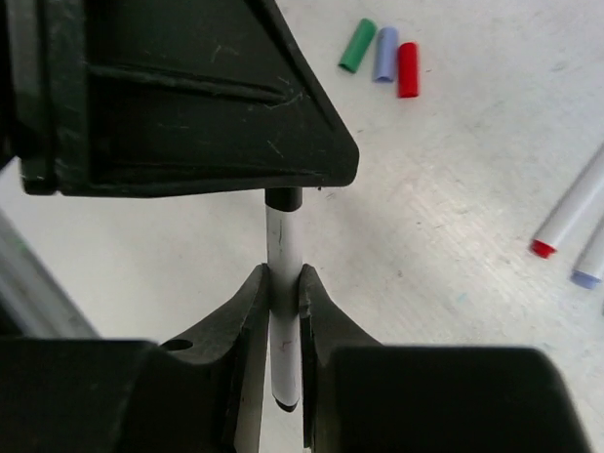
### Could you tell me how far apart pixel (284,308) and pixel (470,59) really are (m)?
roughly 0.192 metres

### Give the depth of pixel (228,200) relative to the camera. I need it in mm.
roughly 264 millimetres

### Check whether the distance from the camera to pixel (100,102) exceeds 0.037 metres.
yep

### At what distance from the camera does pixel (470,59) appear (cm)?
roughly 23.0 centimetres

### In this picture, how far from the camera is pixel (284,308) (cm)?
roughly 14.1 centimetres

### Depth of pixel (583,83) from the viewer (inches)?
roughly 8.6 inches

